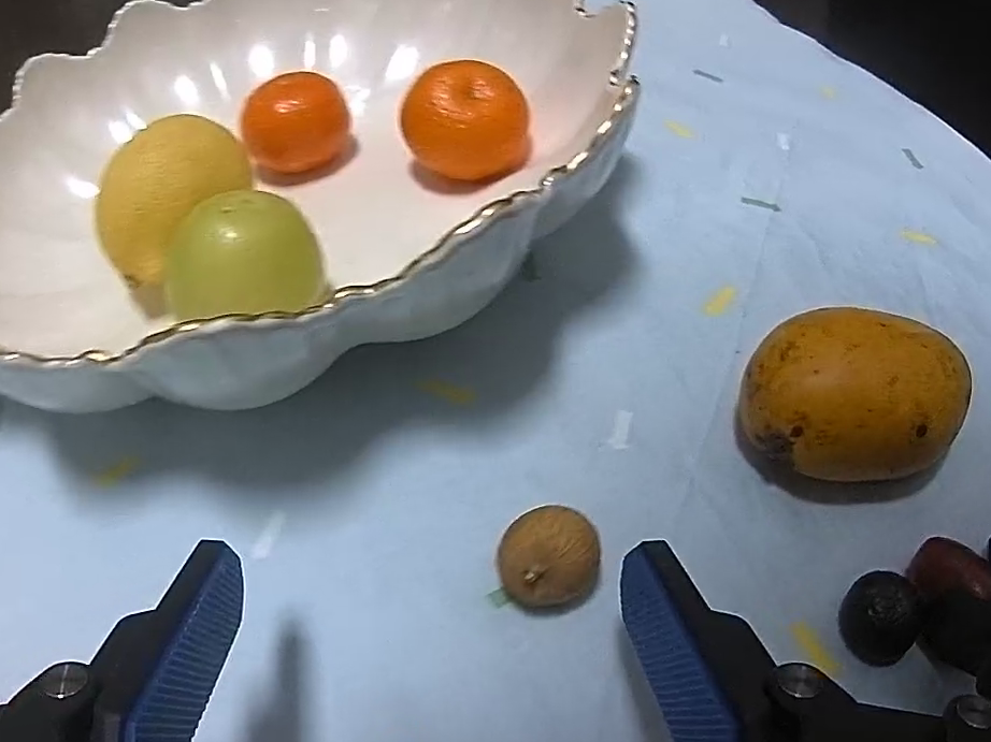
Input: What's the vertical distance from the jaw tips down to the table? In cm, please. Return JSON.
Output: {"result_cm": 2.3}
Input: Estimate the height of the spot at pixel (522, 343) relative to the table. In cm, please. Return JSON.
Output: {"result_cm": 0.0}
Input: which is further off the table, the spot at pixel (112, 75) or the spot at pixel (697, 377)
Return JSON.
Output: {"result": "spot at pixel (112, 75)"}
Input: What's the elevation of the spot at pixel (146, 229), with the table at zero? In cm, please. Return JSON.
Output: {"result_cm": 4.1}
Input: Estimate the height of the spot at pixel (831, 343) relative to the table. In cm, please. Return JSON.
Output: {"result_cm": 3.1}
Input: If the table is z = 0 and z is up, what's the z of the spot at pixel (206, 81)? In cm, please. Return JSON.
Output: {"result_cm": 2.5}
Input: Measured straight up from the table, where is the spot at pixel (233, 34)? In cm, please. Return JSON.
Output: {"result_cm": 4.1}
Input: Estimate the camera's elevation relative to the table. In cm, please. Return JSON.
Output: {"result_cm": 14.5}
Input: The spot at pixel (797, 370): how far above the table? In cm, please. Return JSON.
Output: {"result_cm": 2.8}
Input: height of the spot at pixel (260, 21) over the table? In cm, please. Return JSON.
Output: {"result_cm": 4.3}
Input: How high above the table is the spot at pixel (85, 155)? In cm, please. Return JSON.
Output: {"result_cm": 2.5}
